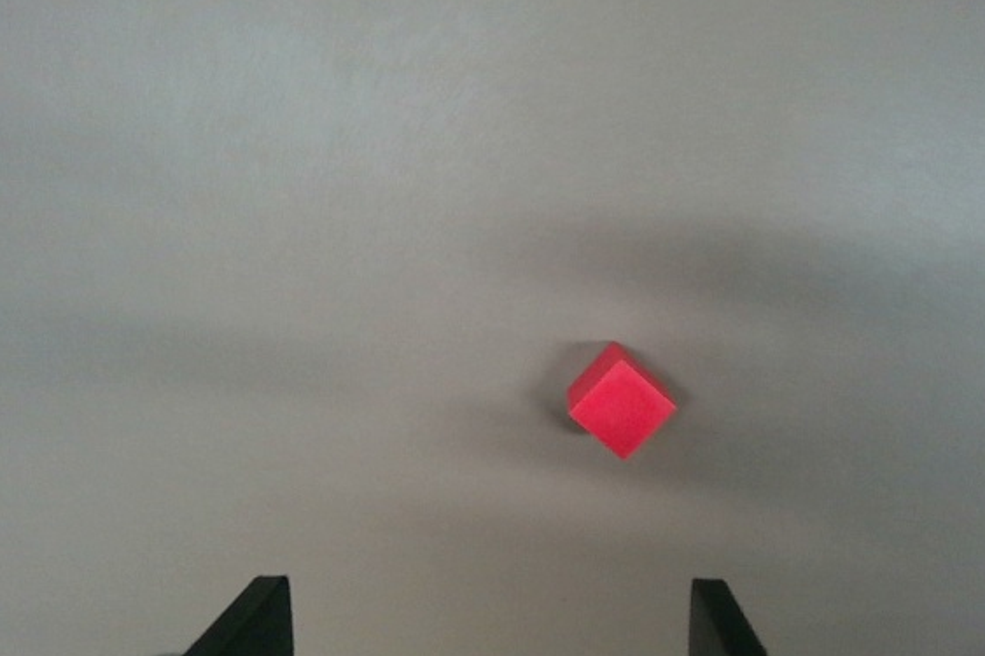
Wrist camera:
(1) how to center the jaws on the red cube? left or right, up or down, how much
Roughly is fine. Use a full sentence.
Solution: Before approaching the red cube, the arm must first move 5 centimetres to the right and 4 centimetres up.
(2) Distance from the jaw tips to the red cube along the approach axis? Roughly is fine. Use a full sentence.
Solution: Looking down the gripper's axis, the fingertips are behind the red cube by 13 centimetres.
